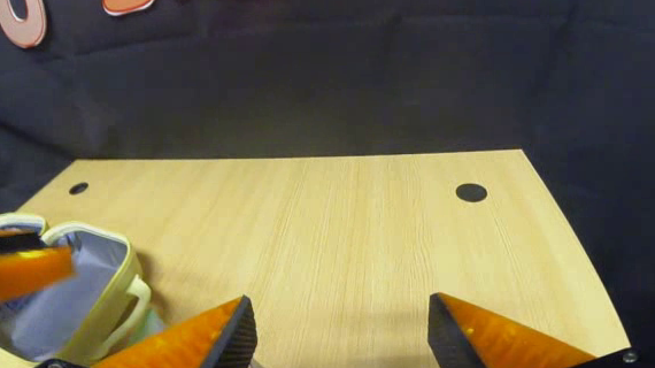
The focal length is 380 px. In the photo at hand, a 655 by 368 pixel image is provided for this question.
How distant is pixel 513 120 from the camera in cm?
62.6

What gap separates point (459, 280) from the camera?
1.473 ft

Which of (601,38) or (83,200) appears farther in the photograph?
(83,200)

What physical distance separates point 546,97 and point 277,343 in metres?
0.627

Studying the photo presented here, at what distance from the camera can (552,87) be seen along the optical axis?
56.1cm

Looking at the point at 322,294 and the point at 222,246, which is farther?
the point at 222,246

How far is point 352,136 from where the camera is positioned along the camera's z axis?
27.70 inches

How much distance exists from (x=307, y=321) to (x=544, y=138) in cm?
57.9

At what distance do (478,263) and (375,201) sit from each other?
0.213m

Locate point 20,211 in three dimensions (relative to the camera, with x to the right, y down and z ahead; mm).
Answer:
(-767, 105, 688)

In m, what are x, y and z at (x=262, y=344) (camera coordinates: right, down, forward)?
(-0.076, 0.218, 0.399)

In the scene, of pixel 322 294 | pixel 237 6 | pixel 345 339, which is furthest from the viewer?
pixel 237 6

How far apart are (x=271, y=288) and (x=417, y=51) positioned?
1.533 ft

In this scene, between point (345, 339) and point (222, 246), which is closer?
point (345, 339)

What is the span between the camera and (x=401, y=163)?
694mm

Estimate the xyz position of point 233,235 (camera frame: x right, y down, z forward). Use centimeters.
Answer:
(-14.9, 9.5, 57.6)

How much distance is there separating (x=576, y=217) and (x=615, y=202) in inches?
4.69

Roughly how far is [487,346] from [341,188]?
0.550m

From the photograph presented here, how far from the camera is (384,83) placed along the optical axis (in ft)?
2.002

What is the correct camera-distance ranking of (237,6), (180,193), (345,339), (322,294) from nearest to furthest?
1. (345,339)
2. (322,294)
3. (237,6)
4. (180,193)

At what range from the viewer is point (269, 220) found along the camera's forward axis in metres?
0.598

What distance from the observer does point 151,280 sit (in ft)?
1.652

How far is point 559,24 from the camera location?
1.555ft
